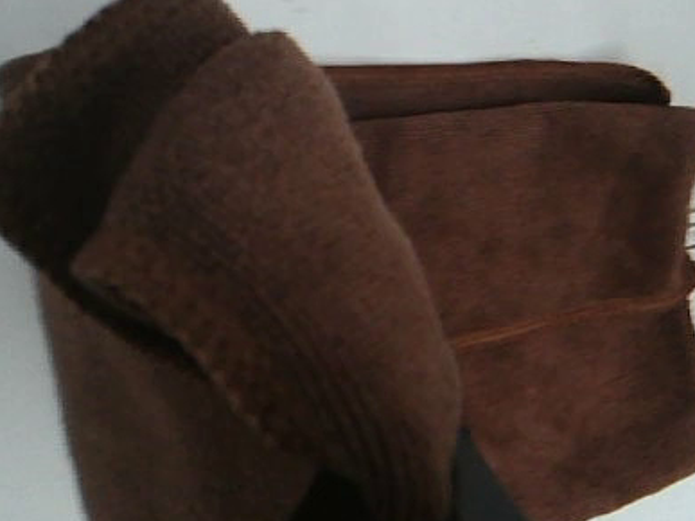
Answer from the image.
What's the 3D distance the spot at 9,496 to the flat towel seen at 579,281? Answer in millimeters. Digits only.
=> 174
Can you see whether the flat towel seen at 579,281 or the spot at 9,496 is farther from the camera?
=> flat towel seen at 579,281
Which of the spot at 466,52 and the spot at 352,369 is at the front, depth-wise?
=> spot at 352,369
What distance separates the spot at 428,146 from the camera? Answer in millimeters. Digits only.
=> 252
is the spot at 501,88 closer than 500 millimeters to the camera
=> yes
